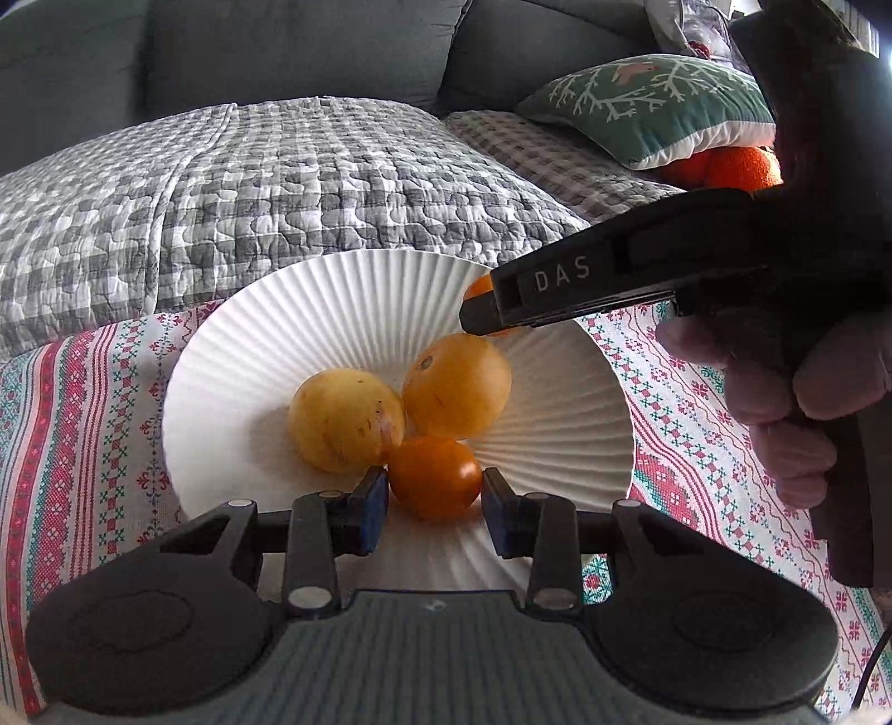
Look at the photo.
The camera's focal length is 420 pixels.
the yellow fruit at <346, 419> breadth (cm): 5
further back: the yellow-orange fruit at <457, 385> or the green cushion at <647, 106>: green cushion
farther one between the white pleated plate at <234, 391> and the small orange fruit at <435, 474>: white pleated plate
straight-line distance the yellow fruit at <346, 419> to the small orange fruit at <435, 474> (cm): 4
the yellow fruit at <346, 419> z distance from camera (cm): 16
